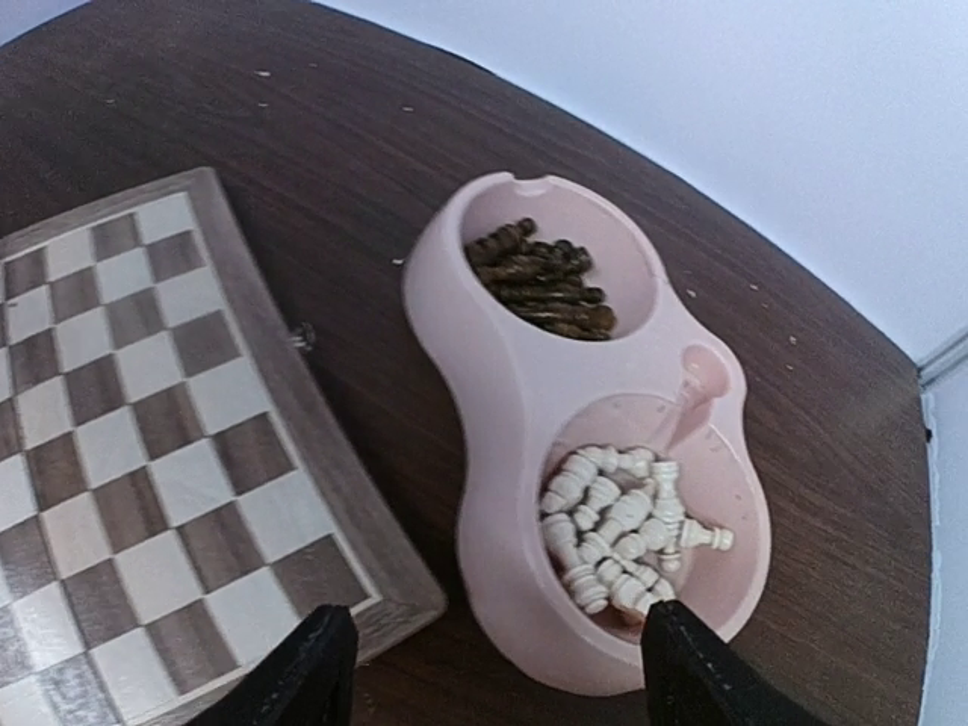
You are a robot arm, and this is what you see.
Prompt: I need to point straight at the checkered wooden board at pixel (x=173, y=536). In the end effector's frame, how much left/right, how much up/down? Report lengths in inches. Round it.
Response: 5 left, 2 down

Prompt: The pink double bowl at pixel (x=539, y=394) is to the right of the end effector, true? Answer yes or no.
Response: yes

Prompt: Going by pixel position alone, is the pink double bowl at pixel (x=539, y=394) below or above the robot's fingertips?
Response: above

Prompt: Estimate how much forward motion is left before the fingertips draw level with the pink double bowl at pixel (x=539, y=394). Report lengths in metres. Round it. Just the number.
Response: 0.14

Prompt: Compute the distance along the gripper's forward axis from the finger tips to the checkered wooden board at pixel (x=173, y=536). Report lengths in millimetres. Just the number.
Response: 64

